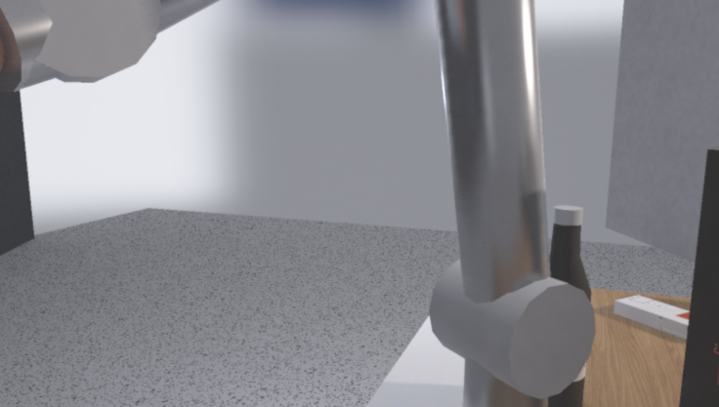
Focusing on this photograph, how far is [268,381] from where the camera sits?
2452mm

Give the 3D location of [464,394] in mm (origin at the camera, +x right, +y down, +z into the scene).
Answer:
(95, 174, 525)

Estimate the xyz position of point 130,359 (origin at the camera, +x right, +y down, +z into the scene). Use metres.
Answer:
(-1.064, 0.726, 2.647)

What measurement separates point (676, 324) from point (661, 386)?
192 mm

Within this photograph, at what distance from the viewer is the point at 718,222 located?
466mm

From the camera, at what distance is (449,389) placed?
2.313 feet

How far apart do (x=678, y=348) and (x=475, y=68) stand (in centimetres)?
62.6

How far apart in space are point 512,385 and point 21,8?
0.44m

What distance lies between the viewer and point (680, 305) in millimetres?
1018

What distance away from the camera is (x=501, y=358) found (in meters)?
0.46

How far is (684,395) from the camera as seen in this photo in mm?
499

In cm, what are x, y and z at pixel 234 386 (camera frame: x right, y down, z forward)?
(-52.4, 76.9, 240.6)

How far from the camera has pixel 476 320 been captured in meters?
0.48

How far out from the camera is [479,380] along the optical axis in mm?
502

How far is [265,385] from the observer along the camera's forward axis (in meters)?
2.42
